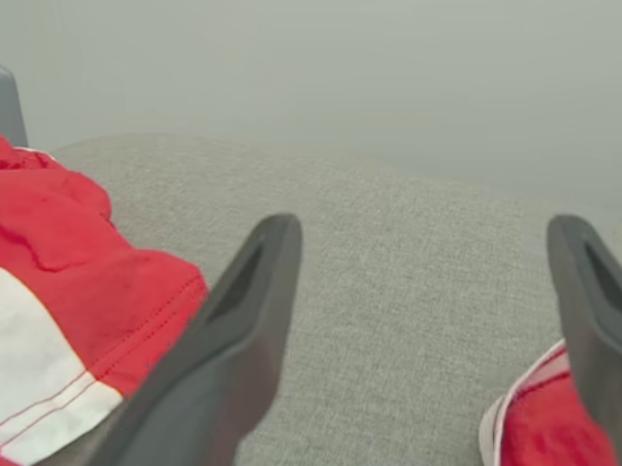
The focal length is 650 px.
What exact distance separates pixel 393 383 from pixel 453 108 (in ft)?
1.581

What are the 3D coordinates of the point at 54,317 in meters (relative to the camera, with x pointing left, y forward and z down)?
(0.088, 0.250, 0.030)

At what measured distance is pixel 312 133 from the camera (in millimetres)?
758

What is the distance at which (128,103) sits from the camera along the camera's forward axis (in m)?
0.839

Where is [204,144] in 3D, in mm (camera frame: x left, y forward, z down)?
(72, 473, -63)

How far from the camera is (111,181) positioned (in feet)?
1.353

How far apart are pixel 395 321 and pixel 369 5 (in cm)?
46.4

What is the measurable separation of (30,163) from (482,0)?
1.425 feet

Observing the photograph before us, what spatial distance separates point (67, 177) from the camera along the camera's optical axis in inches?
13.11

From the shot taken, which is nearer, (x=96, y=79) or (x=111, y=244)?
(x=111, y=244)

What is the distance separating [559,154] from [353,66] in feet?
0.800

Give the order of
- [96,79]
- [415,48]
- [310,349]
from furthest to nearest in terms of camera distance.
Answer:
[96,79], [415,48], [310,349]

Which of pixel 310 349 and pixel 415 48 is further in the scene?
pixel 415 48

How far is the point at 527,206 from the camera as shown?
1.286ft

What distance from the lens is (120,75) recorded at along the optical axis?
82.1cm

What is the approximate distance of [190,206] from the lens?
0.377m

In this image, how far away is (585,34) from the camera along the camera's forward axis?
58.3 centimetres

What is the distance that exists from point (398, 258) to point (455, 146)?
40.3 centimetres

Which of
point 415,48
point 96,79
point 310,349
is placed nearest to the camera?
point 310,349

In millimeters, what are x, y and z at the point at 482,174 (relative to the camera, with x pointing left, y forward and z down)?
(-192, 697, -65)

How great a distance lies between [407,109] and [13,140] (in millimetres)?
545

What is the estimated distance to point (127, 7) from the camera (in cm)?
76.9
